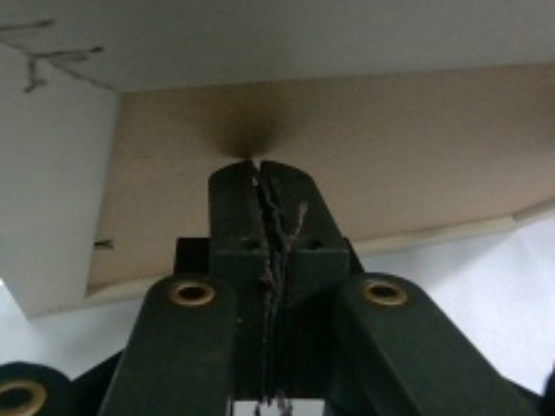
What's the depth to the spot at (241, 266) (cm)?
8.0
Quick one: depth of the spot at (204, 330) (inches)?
2.6
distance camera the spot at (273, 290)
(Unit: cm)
8.2
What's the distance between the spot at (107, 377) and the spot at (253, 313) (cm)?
2.3
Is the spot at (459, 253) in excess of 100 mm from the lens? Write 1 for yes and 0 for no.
1
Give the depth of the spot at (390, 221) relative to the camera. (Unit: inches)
9.5
